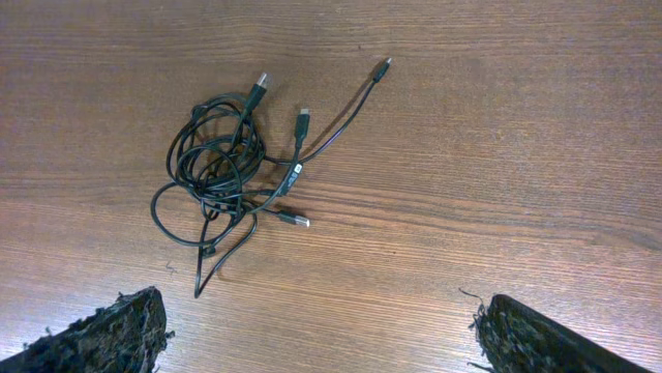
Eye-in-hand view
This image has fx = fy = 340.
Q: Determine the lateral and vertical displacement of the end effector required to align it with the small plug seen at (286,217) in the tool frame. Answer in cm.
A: Left 4.2 cm; down 9.1 cm
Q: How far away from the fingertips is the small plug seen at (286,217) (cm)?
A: Approx. 23.3 cm
